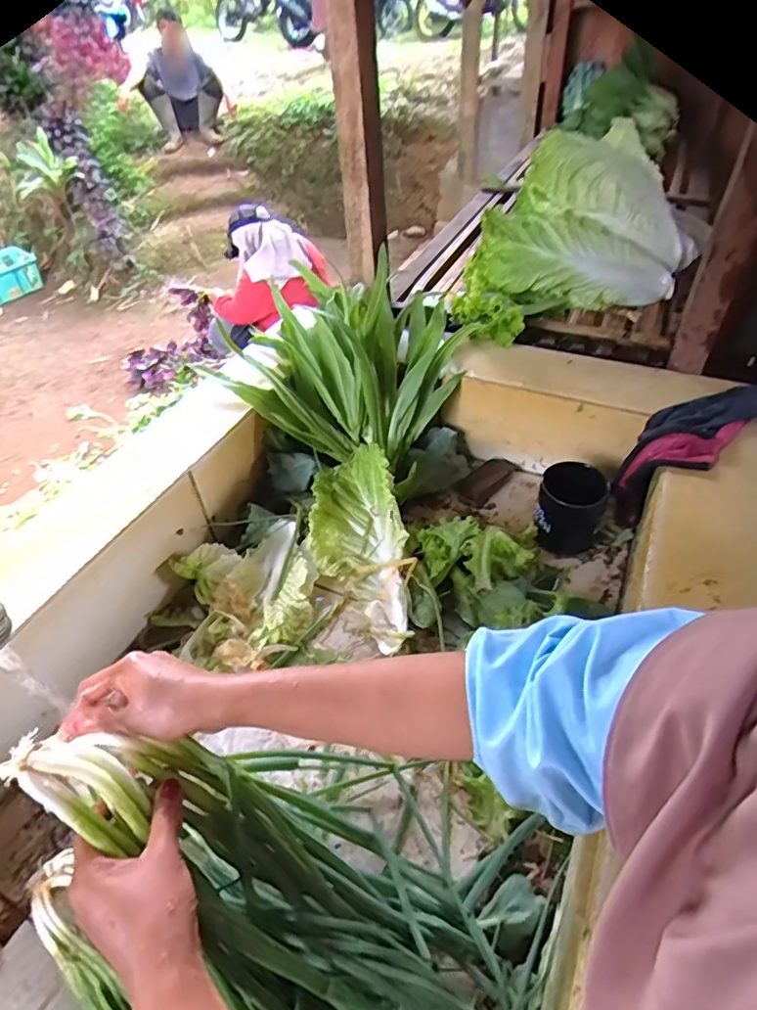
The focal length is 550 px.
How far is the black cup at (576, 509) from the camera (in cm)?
72.1
